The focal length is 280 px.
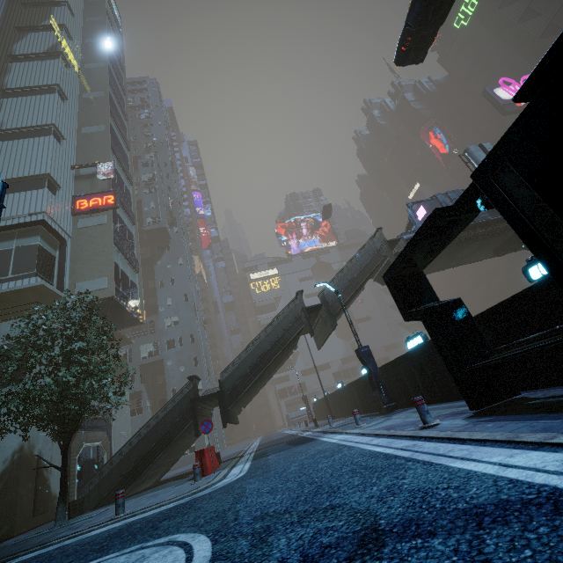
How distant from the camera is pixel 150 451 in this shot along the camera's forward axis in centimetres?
1283

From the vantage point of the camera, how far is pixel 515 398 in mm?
6164

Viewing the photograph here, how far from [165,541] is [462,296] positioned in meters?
89.9

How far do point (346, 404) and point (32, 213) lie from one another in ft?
84.2

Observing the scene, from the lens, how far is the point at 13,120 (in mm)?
23531

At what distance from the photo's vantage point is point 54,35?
98.7 ft

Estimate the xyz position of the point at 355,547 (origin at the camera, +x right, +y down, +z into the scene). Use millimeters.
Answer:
(561, 2007, 2123)

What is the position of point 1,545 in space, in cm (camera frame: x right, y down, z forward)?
(-957, 903, 962)

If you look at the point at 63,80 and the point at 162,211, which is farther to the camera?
the point at 162,211

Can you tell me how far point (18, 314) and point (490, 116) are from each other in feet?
318

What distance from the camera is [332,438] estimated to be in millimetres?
9812

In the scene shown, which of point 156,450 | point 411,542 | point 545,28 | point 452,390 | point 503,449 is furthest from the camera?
point 545,28

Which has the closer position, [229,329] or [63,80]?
[63,80]

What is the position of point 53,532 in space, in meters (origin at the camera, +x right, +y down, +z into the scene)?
(-6.96, 7.65, 8.58)

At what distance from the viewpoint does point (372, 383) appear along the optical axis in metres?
13.0

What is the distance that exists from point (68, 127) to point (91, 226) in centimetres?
1137

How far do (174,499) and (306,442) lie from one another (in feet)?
17.9

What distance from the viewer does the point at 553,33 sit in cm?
4881

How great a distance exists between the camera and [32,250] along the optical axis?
61.1 feet

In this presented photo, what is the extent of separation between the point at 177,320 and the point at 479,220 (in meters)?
34.2

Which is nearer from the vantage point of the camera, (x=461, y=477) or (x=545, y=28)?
(x=461, y=477)

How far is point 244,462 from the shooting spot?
11.7 meters

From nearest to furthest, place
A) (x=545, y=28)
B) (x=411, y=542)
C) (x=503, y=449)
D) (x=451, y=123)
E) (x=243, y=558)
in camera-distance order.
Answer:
(x=411, y=542) → (x=243, y=558) → (x=503, y=449) → (x=545, y=28) → (x=451, y=123)
